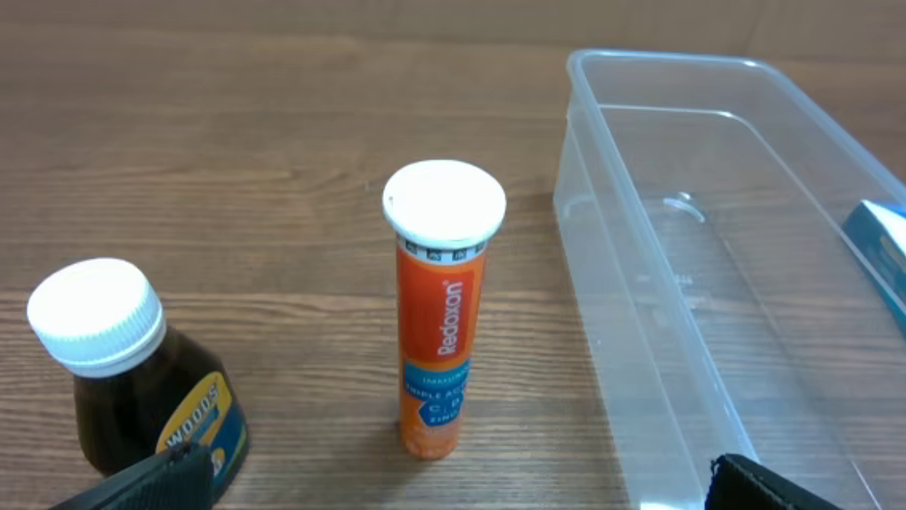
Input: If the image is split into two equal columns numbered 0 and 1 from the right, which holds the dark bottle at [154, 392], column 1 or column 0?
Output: column 1
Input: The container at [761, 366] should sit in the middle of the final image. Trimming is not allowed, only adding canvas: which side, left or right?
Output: right
